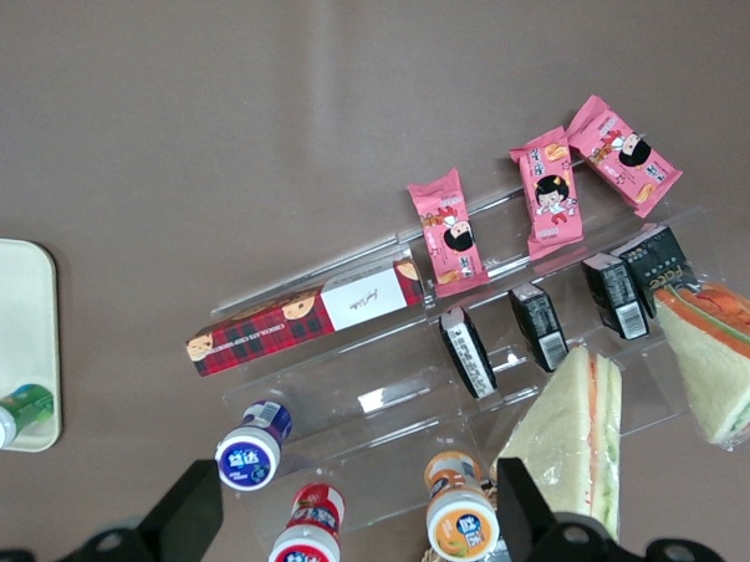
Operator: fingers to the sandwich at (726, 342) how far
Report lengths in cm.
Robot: It's 31.5 cm.
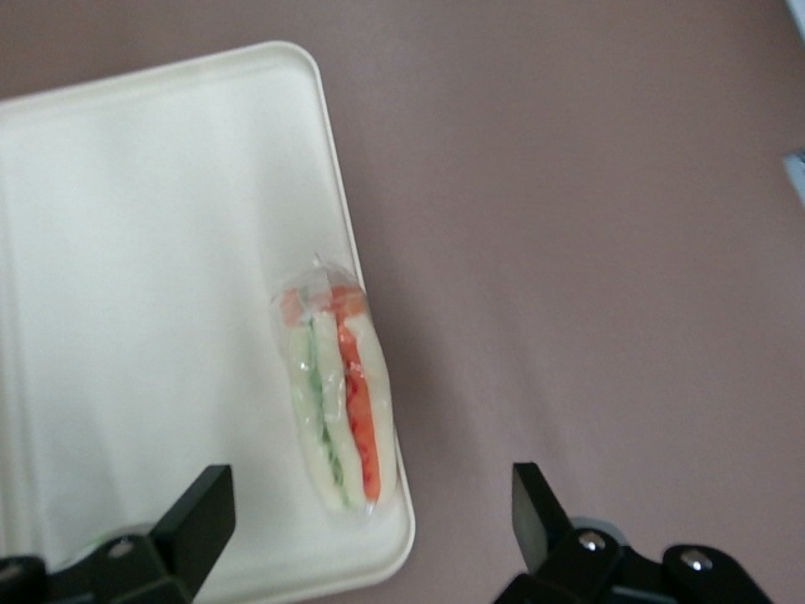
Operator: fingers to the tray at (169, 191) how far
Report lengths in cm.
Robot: It's 28.9 cm.
